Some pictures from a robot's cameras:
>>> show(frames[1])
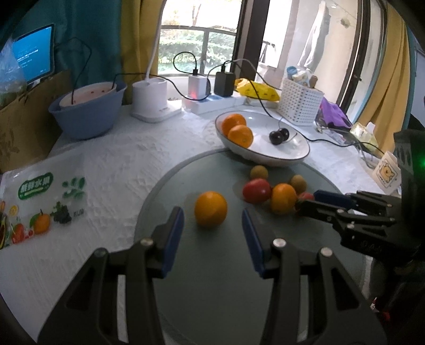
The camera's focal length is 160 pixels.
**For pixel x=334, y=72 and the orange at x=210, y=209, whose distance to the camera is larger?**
pixel x=334, y=72

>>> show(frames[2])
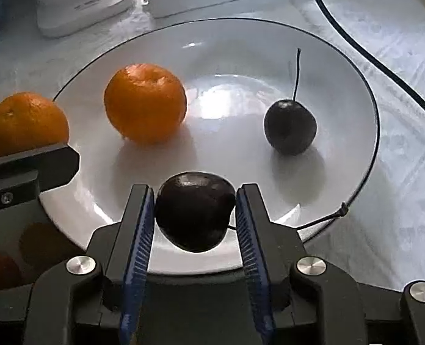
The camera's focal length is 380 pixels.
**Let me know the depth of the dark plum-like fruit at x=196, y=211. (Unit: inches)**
approximately 4.7 in

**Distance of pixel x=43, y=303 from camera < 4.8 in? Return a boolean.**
true

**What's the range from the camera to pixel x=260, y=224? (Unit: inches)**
approximately 4.0 in

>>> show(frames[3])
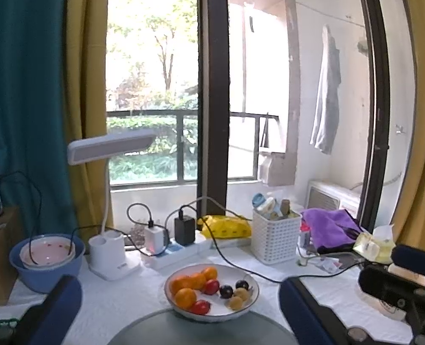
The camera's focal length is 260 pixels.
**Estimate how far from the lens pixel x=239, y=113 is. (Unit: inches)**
approximately 93.2 in

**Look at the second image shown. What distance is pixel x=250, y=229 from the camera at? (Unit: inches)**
approximately 4.0 in

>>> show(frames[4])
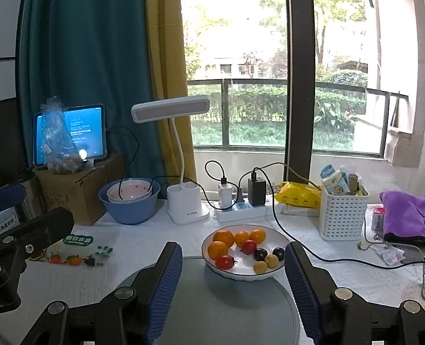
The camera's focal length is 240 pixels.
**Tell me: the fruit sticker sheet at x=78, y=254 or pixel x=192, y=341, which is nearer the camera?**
pixel x=192, y=341

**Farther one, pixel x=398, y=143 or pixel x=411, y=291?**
pixel x=398, y=143

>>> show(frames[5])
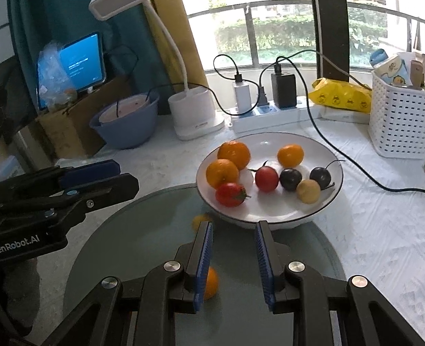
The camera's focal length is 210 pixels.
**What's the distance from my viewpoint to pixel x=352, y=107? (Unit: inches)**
approximately 12.4 in

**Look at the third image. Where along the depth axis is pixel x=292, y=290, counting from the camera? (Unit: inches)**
approximately 3.8 in

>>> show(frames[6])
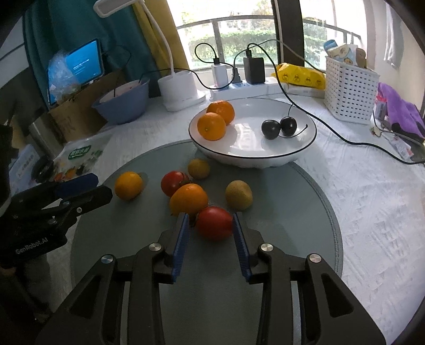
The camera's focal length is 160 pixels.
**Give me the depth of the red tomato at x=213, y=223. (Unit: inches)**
approximately 4.8 in

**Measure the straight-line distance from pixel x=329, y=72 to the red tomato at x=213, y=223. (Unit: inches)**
approximately 13.6 in

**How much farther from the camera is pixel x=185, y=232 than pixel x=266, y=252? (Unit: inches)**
approximately 1.0 in

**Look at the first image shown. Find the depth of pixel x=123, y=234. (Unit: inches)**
approximately 5.4 in

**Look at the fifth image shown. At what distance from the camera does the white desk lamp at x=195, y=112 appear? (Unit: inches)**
approximately 16.5 in

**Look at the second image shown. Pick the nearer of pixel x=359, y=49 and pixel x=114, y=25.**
pixel x=359, y=49

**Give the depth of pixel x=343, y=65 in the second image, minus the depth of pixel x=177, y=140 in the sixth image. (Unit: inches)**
-2.8 in

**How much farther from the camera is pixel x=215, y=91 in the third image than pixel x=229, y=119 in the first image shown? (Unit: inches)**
16.7 in

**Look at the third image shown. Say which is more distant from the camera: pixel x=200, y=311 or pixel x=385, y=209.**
pixel x=385, y=209

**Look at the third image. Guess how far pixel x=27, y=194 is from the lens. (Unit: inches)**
approximately 20.2 in

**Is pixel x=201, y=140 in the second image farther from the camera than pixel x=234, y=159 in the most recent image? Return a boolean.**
true

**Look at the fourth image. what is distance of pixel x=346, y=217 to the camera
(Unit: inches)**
approximately 18.0 in

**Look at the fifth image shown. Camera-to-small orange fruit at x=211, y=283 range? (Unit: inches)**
approximately 6.0 in

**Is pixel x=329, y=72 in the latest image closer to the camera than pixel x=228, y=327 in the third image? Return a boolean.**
true

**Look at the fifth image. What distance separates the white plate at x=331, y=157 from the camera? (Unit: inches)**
approximately 9.2 in

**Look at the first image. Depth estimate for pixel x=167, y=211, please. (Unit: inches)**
approximately 6.5 in

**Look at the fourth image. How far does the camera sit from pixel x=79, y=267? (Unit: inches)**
approximately 16.7 in

